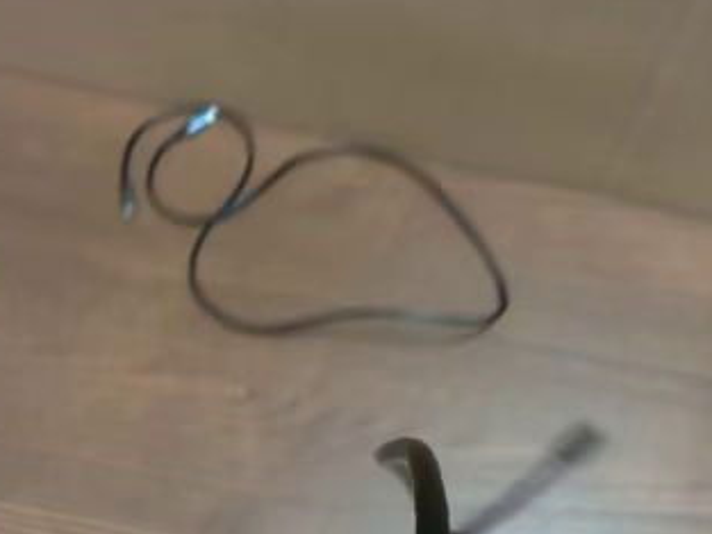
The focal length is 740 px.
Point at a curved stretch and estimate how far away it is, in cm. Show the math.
Pixel: (201, 114)
Endpoints: (118, 188), (508, 291)
Size in the image = √((508 − 118)² + (291 − 188)²) = 403 px
Actual size ≈ 34.8 cm
Depth = focal length × actual size / size in the image = 740 × 34.8 / 403 = 63.9 cm
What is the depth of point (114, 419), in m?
0.56
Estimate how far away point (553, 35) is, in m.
0.54
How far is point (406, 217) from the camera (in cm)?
65.2
